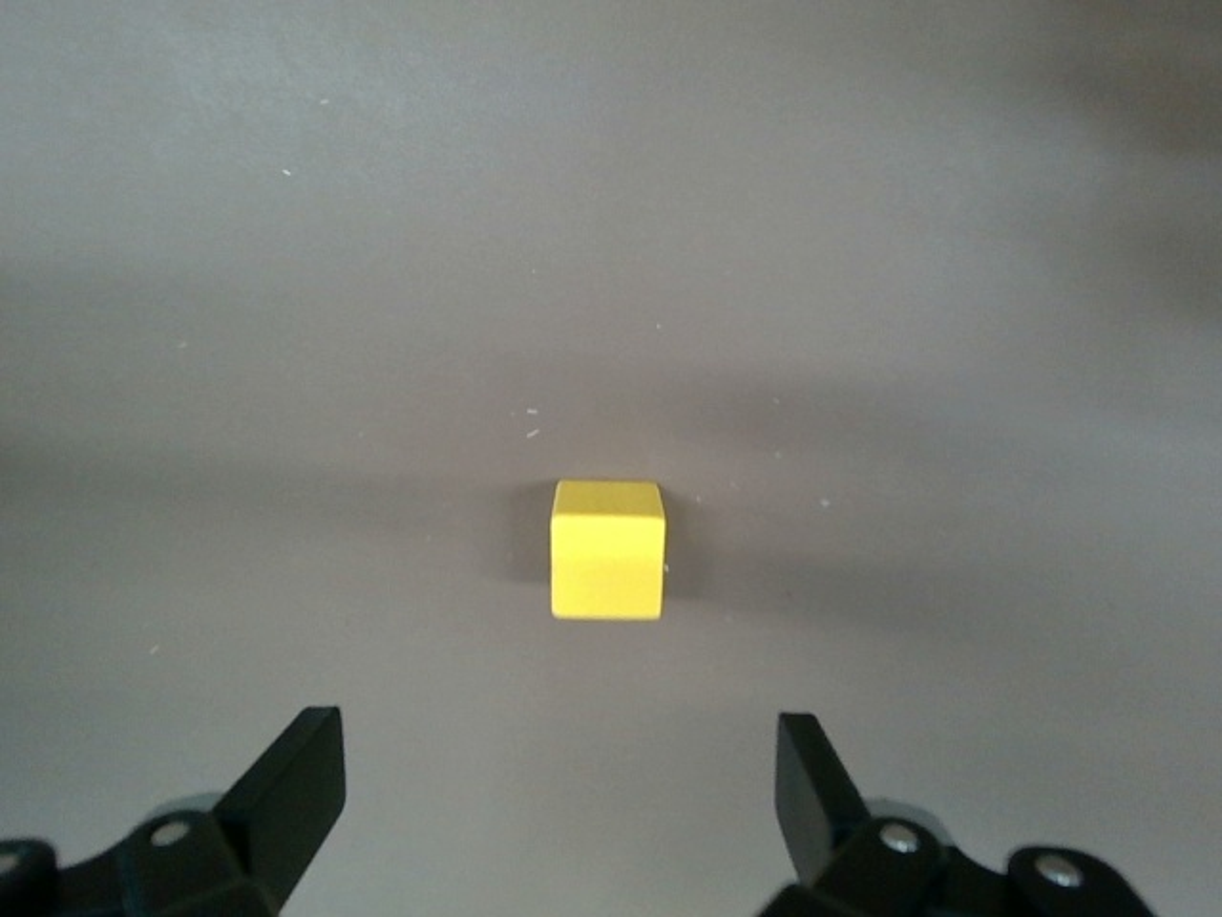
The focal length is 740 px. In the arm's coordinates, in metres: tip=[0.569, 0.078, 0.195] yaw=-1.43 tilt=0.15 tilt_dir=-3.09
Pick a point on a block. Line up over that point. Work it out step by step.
Block: pixel (608, 551)
Going straight down, the gripper lands at: (594, 470)
Error right in the image ~ 0.007 m
Error up in the image ~ -0.022 m
Image right, in the arm's axes = (cos(yaw), sin(yaw)) = (cos(-1.43), sin(-1.43)) = (0.140, -0.990)
Image up, in the arm's axes = (-sin(yaw), cos(yaw)) = (0.990, 0.140)
Move = error right * image right + error up * image up = 0.007 * (0.140, -0.990) + (-0.022) * (0.990, 0.140) = (-0.021, -0.010) m
Target = tip + move = (0.569, 0.078) + (-0.021, -0.010) = (0.548, 0.068) m
Distance to move = sqrt((-0.021)**2 + (-0.010)**2) = 0.023 m
Lined up before moving (within 0.02 m)? 0.023 >= 0.02, so no
